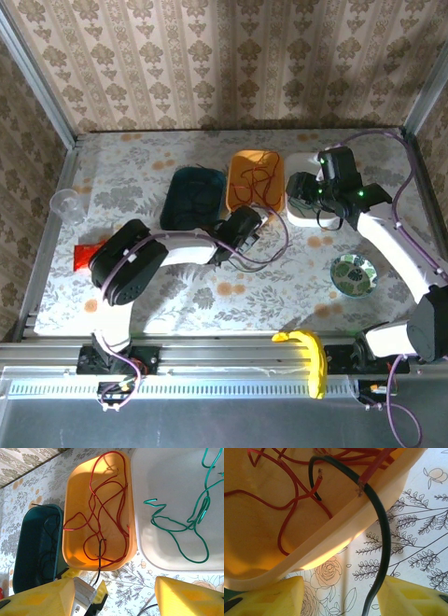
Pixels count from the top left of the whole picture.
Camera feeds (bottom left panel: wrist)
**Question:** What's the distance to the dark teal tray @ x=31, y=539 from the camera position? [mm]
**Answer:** 405mm.

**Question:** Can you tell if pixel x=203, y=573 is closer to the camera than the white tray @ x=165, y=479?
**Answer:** Yes.

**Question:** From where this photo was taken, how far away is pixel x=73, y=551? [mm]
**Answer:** 321mm.

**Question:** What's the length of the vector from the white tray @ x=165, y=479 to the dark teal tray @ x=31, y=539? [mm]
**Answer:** 394mm.

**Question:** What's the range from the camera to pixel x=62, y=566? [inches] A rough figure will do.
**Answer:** 12in.

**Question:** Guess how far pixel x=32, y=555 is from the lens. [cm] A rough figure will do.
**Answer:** 40cm.

